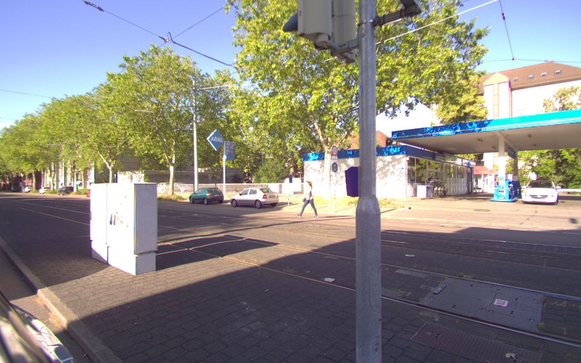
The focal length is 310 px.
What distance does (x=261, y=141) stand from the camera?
2326 inches

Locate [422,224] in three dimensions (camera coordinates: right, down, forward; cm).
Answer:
(498, 157, 1162)

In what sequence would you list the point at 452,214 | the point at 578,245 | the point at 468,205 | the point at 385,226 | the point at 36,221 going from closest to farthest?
the point at 578,245
the point at 385,226
the point at 36,221
the point at 452,214
the point at 468,205

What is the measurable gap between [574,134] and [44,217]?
107 ft

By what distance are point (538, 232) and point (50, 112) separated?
6353 centimetres

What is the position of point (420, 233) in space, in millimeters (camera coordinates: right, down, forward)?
(3619, 1397, 8624)

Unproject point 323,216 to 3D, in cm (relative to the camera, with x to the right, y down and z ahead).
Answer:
(167, 171, 1565)

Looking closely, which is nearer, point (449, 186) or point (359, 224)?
point (359, 224)

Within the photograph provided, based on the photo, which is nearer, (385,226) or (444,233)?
(444,233)

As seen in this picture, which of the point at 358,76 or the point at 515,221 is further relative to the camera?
the point at 515,221

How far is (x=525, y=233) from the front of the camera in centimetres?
901

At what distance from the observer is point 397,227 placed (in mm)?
10131

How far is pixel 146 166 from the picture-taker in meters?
69.6

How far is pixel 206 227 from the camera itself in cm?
1007

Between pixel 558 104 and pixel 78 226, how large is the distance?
209 feet

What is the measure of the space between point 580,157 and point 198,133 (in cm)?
4497

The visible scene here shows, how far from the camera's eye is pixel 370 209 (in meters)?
18.2

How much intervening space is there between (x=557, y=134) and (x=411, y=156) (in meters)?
9.47

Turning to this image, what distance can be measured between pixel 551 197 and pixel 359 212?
38.5ft

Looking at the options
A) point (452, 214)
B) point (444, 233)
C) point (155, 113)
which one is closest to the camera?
point (444, 233)

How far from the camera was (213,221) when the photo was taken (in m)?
11.8

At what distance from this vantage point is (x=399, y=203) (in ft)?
67.1

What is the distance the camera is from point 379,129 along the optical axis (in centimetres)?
194
